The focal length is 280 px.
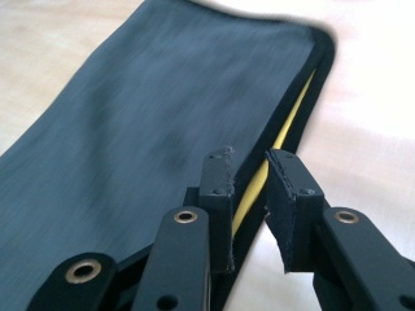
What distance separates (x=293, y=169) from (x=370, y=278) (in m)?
0.041

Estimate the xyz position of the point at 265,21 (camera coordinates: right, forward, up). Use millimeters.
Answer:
(52, 250, 121)

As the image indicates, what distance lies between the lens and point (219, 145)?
186 millimetres

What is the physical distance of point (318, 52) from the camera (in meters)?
0.212

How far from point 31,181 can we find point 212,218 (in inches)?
7.18

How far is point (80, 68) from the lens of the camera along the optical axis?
27.9 centimetres

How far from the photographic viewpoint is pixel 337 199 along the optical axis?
0.147 meters

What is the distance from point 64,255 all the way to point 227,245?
0.130m

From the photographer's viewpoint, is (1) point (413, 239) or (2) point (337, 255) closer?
(2) point (337, 255)

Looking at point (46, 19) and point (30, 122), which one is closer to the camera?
point (30, 122)

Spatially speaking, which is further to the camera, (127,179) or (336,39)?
(336,39)

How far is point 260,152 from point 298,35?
0.390ft

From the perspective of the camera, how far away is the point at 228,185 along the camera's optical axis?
0.266ft

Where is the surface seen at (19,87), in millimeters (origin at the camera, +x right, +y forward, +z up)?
(-183, 286, 66)

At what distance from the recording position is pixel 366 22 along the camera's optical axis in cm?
21.8

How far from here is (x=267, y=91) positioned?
202 millimetres

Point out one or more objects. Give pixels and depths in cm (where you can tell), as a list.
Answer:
- yellow strip (276,147)
- cloth (147,117): 21.8 cm

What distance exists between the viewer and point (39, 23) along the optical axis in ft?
1.165
